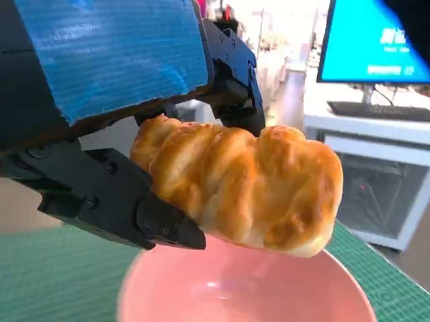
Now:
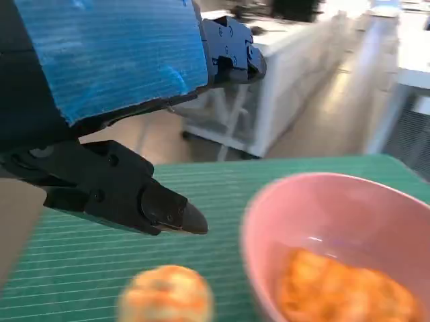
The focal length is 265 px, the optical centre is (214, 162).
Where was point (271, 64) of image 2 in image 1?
[200, 113]
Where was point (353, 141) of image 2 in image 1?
hidden
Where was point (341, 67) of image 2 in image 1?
[269, 112]
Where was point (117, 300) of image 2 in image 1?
out of view
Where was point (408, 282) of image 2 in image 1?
[303, 309]
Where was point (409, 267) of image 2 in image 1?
[302, 294]
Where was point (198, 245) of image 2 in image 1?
[105, 306]
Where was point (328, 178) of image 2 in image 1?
hidden
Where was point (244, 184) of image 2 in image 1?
hidden
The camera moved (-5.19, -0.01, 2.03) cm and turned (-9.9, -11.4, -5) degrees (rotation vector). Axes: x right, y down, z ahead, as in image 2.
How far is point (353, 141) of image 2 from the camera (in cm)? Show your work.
Same point in image 1: hidden, so can't triangulate
Depth by eye ≈ 178.7 cm
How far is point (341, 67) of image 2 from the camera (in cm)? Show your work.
Same point in image 1: (269, 112)
Lens distortion: small
Corrected for the turn = (269, 112) rotated by (9.9, 11.4, 5) degrees = (339, 65)
Shift in x = 339 - 341 = -2 px, too small to triangulate
Depth by eye ≈ 303.1 cm
